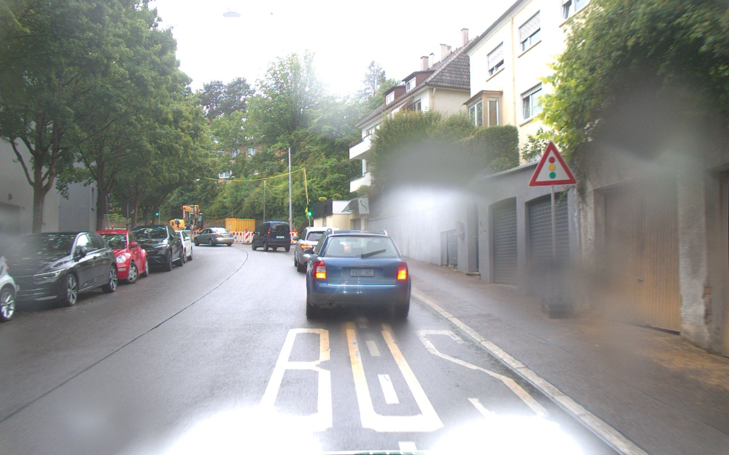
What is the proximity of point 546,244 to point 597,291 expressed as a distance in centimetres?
271

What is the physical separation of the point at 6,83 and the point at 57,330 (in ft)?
32.9

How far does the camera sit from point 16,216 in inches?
989

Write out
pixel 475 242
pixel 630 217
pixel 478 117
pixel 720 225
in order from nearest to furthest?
pixel 720 225 → pixel 630 217 → pixel 475 242 → pixel 478 117

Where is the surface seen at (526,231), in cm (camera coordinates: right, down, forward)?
(349, 17, 1367)

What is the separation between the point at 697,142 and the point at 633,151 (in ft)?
5.07

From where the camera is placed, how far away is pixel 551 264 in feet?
41.3

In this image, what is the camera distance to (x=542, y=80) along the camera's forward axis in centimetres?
965

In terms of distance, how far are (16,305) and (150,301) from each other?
2606mm

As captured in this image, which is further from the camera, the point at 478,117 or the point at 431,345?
the point at 478,117

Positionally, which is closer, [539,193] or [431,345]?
[431,345]

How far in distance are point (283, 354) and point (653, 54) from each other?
564cm

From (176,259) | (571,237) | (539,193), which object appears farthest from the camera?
(176,259)

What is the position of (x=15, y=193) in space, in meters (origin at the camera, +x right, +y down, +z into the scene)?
(-14.30, -1.18, 24.70)

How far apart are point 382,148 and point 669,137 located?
23.2 metres

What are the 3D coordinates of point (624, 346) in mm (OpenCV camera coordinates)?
(3098, 1432, 7489)

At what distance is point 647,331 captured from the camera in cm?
844

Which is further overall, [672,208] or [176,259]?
[176,259]

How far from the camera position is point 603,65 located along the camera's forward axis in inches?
303

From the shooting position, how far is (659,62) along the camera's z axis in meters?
7.32

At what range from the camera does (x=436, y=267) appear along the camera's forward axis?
20805 mm

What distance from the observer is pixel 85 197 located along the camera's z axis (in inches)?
1380

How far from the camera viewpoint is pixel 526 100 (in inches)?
1101
